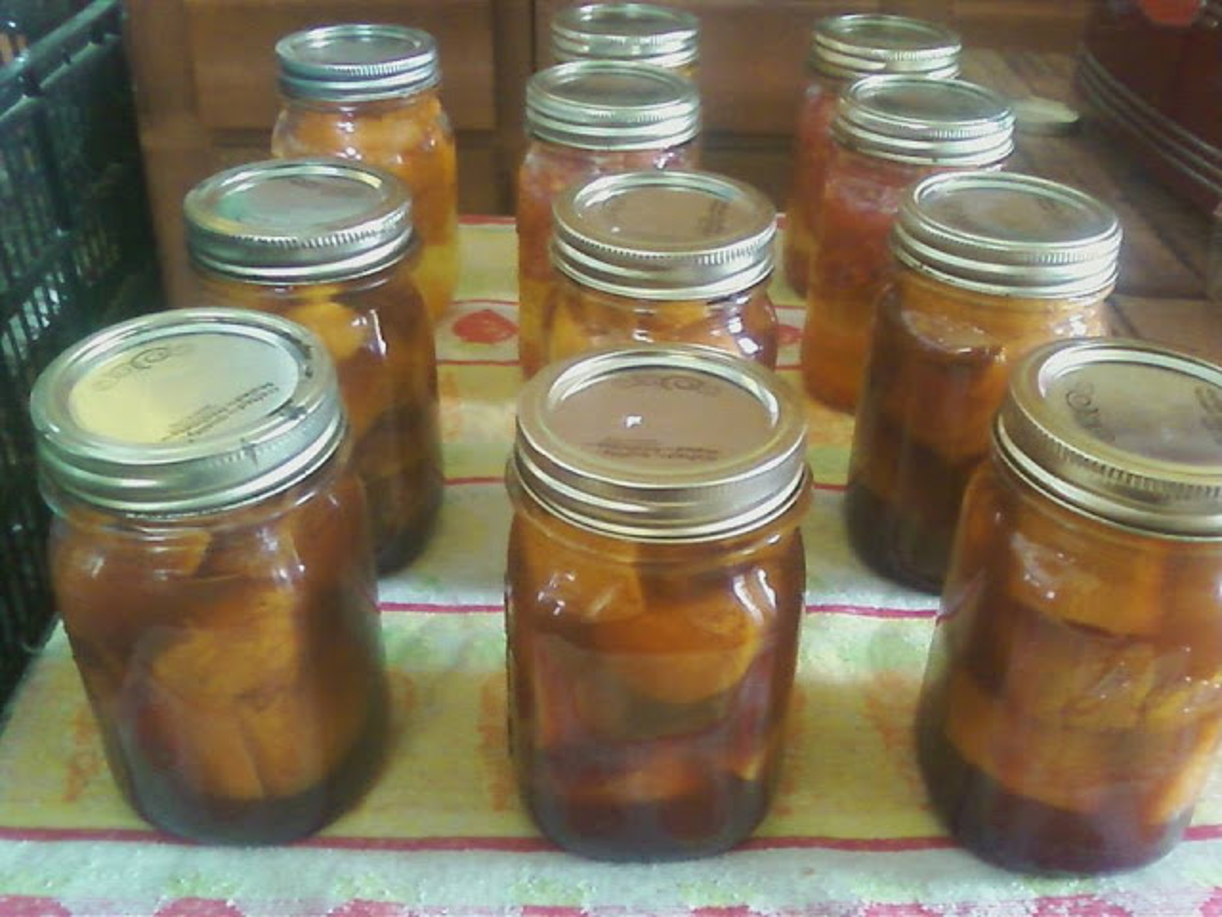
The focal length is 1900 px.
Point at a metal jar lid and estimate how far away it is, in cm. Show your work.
Location: (188, 411)
Edge pixels: (35, 430), (337, 392)
Span in the image = sqrt((337 - 35)^2 + (430 - 392)^2) = 304 px
Actual span: about 8.2 cm
Distance from the camera = focal length * actual span / span in the image = 1900 * 8.2 / 304 = 51.2 cm
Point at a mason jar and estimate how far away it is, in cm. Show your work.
Location: (214, 570)
Edge pixels: (165, 314), (268, 841)
Span in the image = sqrt((268 - 165)^2 + (841 - 314)^2) = 537 px
Actual span: about 14.6 cm
Distance from the camera = focal length * actual span / span in the image = 1900 * 14.6 / 537 = 51.7 cm
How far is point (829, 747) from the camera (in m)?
0.585
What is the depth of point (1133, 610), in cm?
49.6
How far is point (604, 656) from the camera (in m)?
0.504
